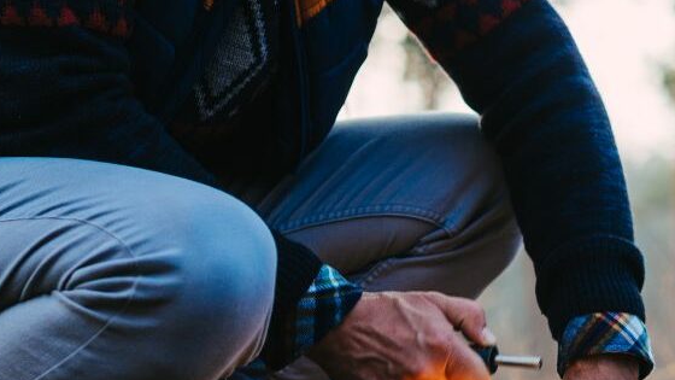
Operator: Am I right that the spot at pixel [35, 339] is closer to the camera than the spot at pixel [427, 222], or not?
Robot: yes
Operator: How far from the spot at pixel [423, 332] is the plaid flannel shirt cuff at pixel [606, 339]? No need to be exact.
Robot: 18 centimetres
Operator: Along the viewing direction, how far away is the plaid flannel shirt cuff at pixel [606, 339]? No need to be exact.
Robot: 118 centimetres
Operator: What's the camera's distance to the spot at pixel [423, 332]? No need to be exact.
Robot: 110 centimetres
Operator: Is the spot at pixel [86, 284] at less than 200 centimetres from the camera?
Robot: yes
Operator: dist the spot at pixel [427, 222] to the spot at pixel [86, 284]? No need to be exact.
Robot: 43 centimetres
